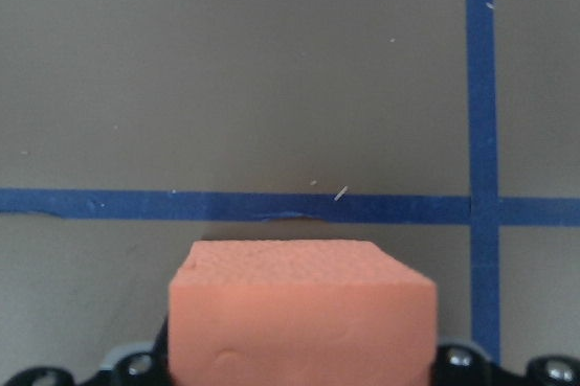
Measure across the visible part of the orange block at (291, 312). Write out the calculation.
True size ≈ 6.1 cm
Opposite edges: (170, 312), (436, 312)
Apparent size = 436 − 170 = 266 px
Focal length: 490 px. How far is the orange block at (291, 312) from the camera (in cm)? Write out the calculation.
Depth = focal length × true size / apparent size = 490 × 6.1 / 266 = 11.2 cm
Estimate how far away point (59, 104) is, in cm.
16.7
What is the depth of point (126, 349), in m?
0.160
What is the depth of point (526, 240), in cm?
16.6
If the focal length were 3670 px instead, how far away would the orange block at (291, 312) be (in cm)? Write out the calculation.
Depth = focal length × true size / apparent size = 3670 × 6.1 / 266 = 84.2 cm
